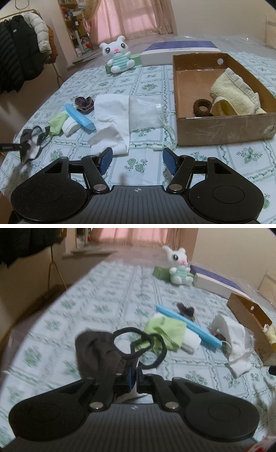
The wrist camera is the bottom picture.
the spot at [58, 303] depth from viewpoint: 12 inches
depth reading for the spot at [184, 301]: 16 inches
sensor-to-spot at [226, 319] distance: 10 inches
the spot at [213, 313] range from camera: 15 inches
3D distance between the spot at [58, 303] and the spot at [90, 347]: 9 inches
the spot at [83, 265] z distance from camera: 48 inches
